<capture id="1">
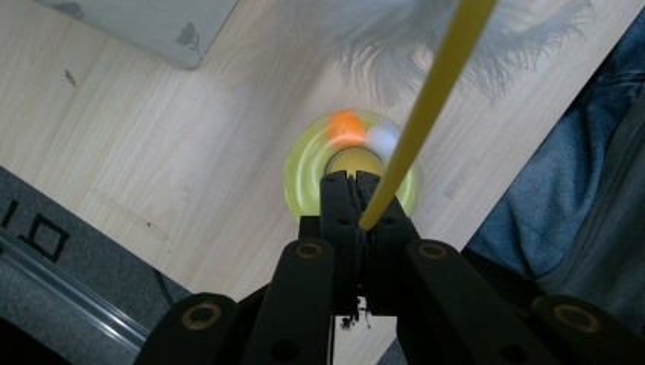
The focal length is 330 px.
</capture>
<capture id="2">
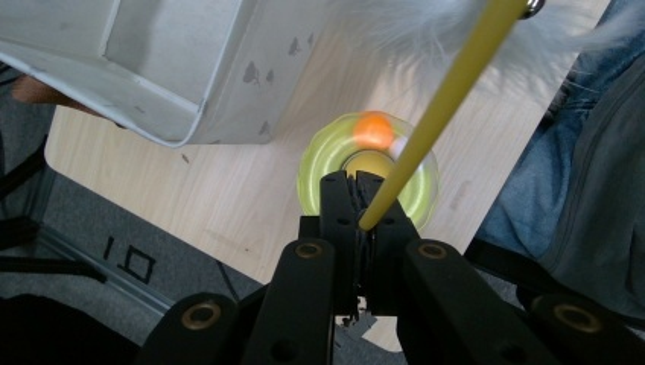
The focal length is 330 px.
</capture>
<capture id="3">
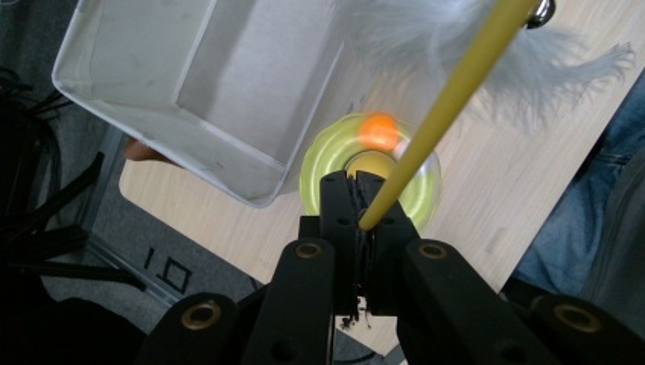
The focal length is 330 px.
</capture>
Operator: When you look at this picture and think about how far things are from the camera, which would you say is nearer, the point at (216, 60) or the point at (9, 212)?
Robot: point at (216, 60)
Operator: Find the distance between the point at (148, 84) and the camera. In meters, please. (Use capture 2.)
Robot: 0.444
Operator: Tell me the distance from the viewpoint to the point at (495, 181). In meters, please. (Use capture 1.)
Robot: 0.278
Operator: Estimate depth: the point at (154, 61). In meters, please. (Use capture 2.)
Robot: 0.440
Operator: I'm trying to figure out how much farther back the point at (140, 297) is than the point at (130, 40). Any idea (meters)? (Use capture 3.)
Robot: 0.964
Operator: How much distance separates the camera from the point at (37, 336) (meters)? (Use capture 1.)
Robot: 1.061
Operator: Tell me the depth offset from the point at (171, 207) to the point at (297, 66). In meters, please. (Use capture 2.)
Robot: -0.095
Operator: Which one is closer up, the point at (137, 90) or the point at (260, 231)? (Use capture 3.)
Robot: point at (137, 90)
